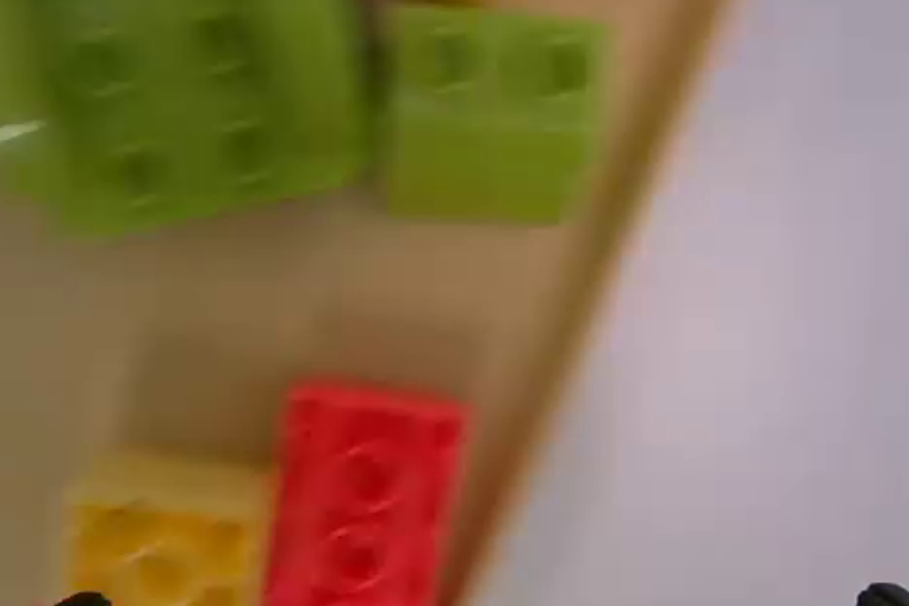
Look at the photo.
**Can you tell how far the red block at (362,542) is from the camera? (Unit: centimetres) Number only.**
14.9

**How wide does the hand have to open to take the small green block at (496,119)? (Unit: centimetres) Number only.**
3.4

